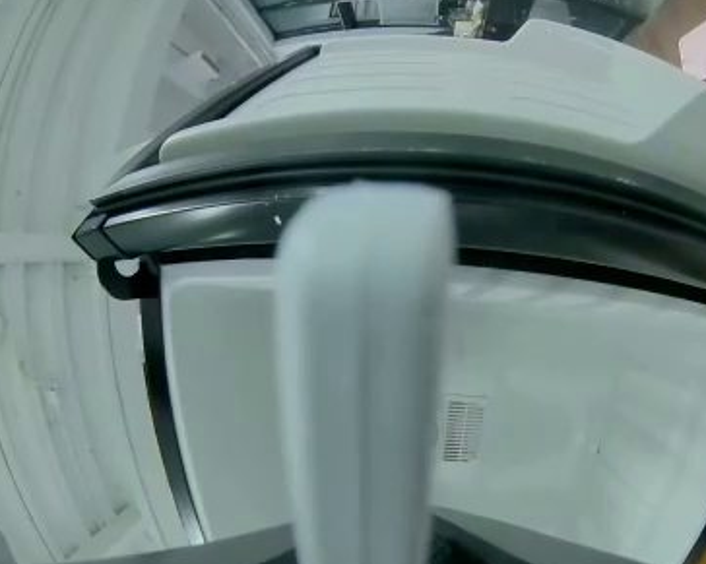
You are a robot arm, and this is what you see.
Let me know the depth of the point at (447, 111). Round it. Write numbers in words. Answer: eleven centimetres
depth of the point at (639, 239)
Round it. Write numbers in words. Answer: nine centimetres
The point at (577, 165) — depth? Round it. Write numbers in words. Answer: nine centimetres
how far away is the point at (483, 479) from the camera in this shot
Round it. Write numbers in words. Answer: thirty-one centimetres
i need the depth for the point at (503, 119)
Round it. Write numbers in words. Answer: ten centimetres
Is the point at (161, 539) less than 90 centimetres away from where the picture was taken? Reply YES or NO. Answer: NO
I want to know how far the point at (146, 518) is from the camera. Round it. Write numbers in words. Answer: one hundred thirty centimetres
